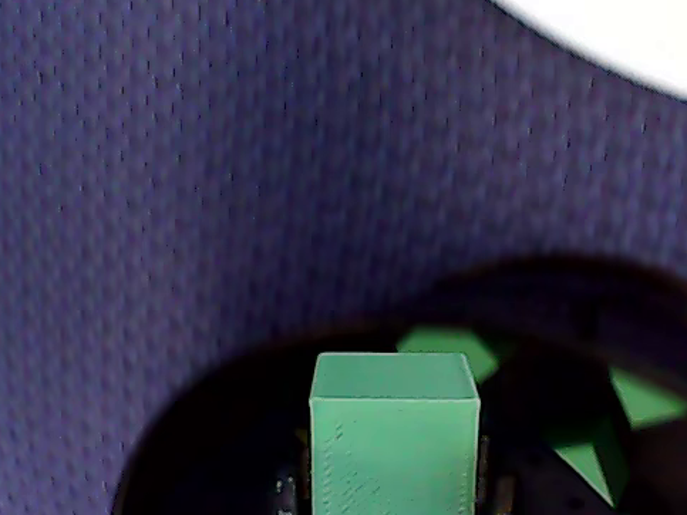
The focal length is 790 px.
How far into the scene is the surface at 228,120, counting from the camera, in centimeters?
About 19.1 cm

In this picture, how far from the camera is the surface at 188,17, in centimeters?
About 18.5 cm

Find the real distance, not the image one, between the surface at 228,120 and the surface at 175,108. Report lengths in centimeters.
About 1.5 cm

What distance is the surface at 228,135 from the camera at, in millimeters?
About 192 mm

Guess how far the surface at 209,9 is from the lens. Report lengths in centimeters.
About 18.4 cm

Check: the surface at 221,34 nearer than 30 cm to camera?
Yes

